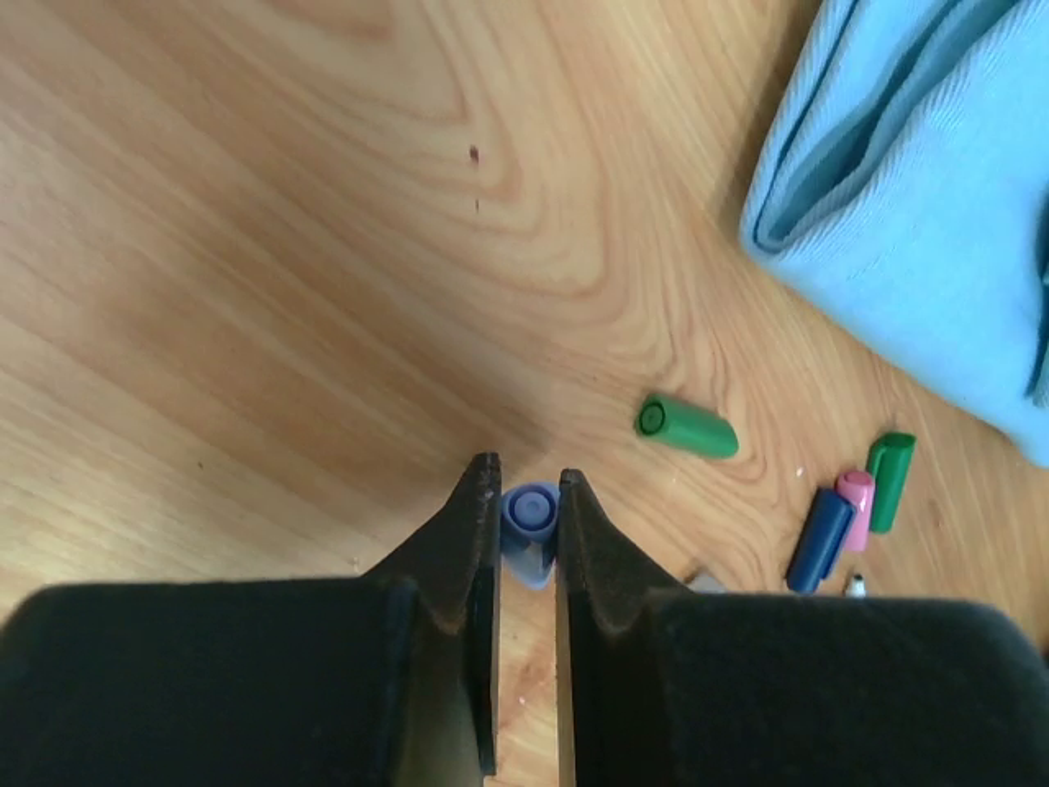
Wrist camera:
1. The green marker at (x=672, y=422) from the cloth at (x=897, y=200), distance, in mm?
73 mm
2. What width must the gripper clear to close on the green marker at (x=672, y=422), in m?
0.012 m
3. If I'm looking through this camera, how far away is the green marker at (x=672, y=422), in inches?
6.6 in
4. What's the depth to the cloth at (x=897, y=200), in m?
0.143 m
